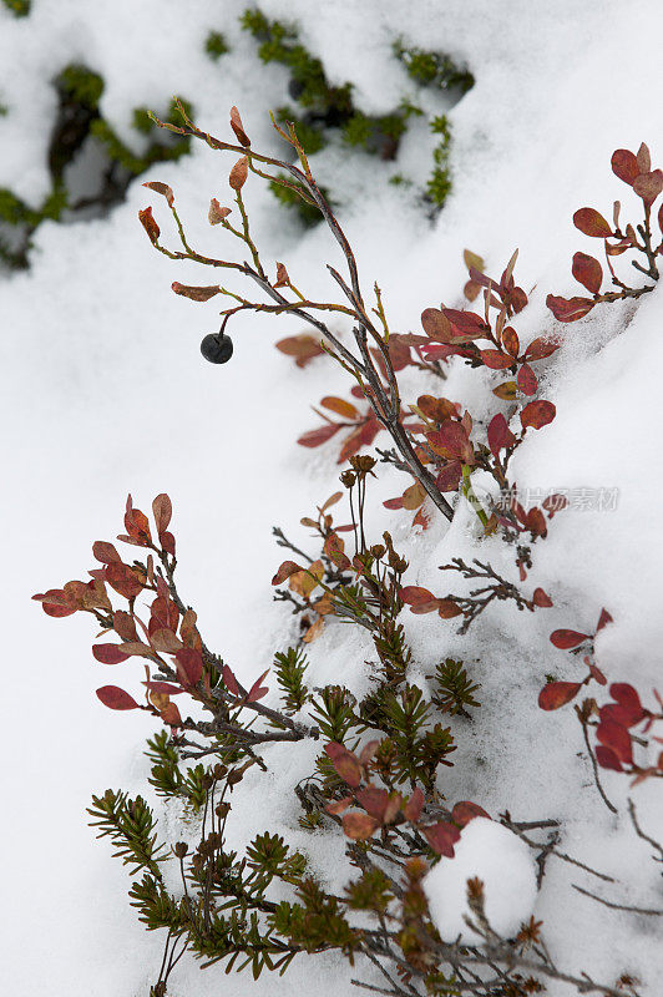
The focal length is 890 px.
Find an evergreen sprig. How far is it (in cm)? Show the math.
Position in the image: (128, 830)
Endpoints: (102, 796), (161, 877)
Size in the image = √((161 - 102)² + (877 - 796)²) = 100 px
Actual size ≈ 3.0 cm
Depth = focal length × actual size / size in the image = 890 × 3.0 / 100 = 26.7 cm
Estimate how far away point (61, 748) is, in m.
0.337
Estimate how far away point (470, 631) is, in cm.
27.4
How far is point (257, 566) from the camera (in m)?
0.362
